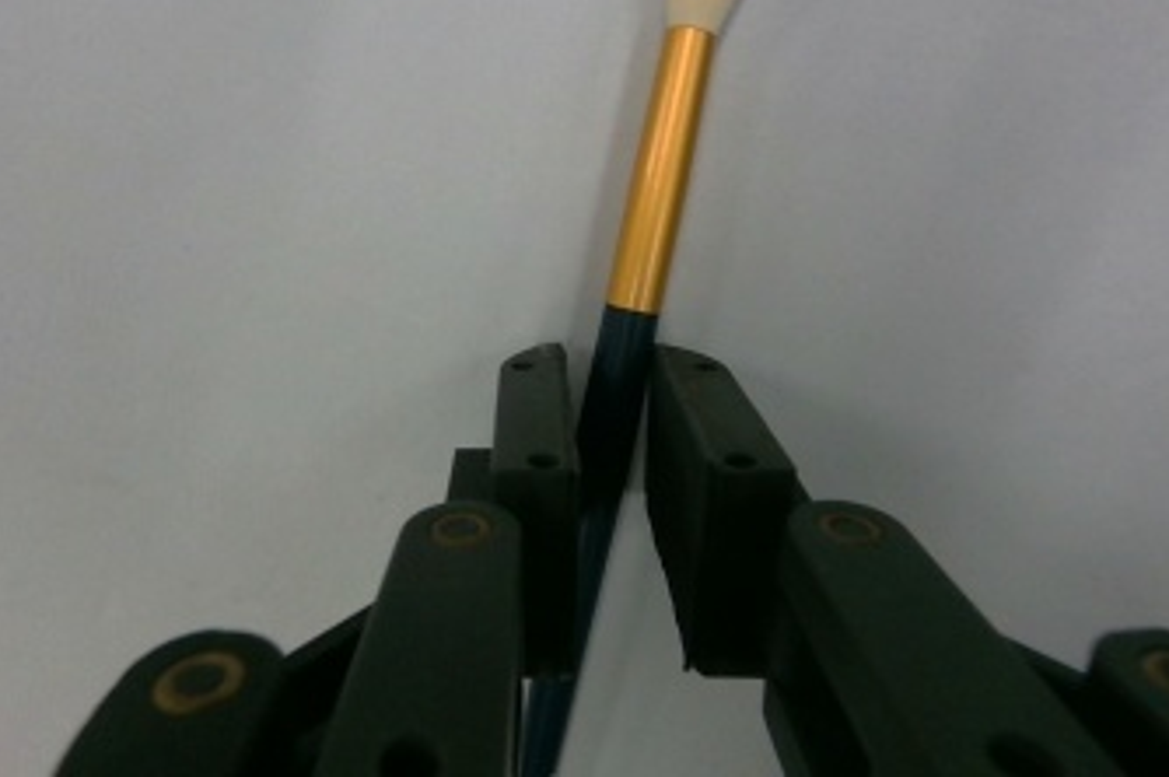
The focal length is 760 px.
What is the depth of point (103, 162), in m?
0.105
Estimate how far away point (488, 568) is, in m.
0.061
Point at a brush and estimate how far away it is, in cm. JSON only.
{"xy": [624, 358], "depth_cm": 9.9}
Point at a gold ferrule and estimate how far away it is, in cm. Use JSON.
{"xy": [666, 141], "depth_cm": 10.2}
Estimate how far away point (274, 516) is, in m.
0.117
